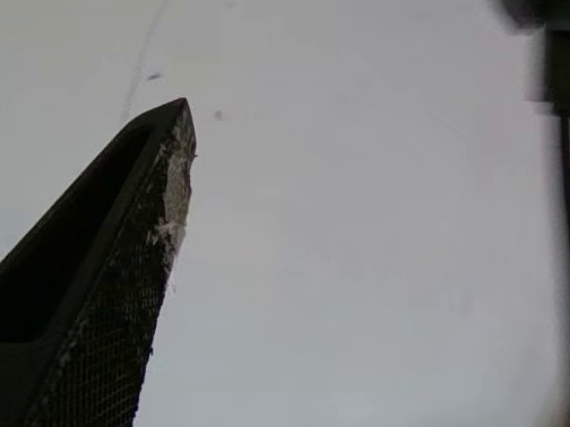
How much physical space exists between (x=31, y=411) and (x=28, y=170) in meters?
0.405

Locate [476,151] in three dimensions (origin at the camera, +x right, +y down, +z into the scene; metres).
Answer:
(0.141, -0.045, 0.526)

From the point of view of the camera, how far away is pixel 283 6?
49.7cm

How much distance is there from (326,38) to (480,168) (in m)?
0.146

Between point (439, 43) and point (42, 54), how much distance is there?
26.3cm

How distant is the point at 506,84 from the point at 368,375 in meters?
0.235

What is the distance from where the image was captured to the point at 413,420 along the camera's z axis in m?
0.508

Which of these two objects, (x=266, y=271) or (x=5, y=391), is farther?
(x=266, y=271)

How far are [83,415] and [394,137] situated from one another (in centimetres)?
44.1

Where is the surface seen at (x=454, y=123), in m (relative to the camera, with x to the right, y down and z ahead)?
(0.123, -0.065, 0.523)

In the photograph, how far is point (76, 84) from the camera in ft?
1.536

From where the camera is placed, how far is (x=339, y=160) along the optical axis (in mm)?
502

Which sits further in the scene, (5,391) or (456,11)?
(456,11)

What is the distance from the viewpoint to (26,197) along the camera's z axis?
460 millimetres

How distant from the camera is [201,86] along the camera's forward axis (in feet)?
1.587

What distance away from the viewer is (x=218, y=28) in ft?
1.598

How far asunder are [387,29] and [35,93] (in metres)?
0.232

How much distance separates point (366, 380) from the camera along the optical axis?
502 mm

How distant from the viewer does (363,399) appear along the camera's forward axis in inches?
19.72

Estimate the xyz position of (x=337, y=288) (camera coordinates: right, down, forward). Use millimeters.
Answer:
(37, 50, 499)
